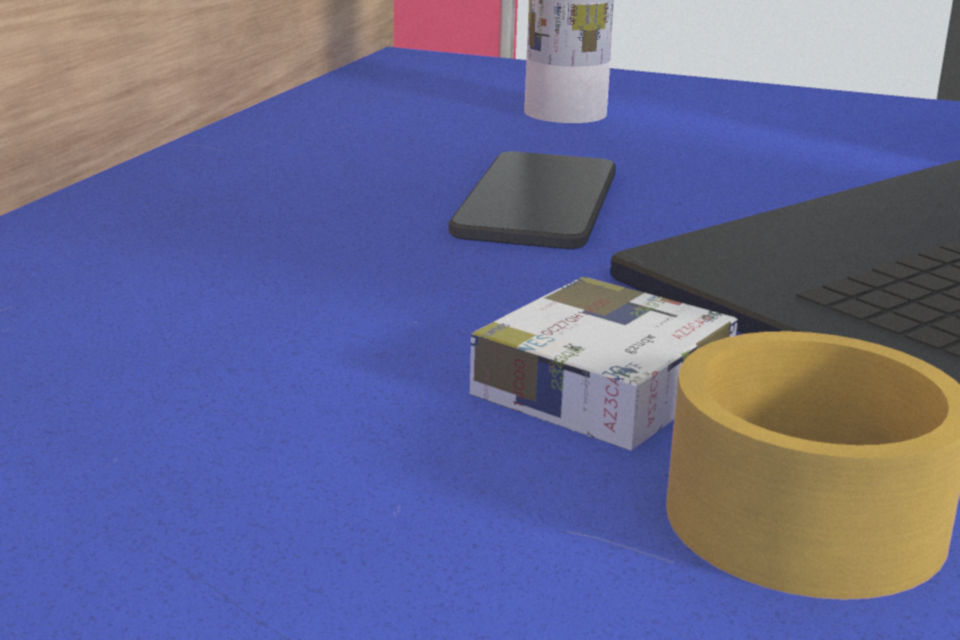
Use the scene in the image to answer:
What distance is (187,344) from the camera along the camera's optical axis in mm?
547

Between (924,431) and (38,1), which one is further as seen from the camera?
(38,1)

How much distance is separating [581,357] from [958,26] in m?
2.336

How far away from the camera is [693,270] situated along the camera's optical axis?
0.612 metres

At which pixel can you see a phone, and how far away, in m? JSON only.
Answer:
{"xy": [535, 201], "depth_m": 0.718}

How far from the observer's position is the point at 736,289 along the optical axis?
59.0 centimetres

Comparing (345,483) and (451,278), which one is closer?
(345,483)

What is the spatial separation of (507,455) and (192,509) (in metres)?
0.112

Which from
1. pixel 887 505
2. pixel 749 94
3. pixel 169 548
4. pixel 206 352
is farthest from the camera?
pixel 749 94

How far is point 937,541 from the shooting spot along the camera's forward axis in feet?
1.295

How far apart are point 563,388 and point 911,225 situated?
0.293m

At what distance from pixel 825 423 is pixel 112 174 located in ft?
1.575

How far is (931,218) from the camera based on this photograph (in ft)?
2.283

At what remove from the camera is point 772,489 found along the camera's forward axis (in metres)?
0.380

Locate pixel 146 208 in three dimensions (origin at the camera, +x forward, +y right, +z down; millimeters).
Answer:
(714, -184, -61)

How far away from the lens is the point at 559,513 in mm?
429

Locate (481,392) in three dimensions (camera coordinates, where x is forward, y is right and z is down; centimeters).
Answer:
(50.5, 0.1, 2.8)

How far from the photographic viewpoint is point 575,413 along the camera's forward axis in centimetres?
48.0
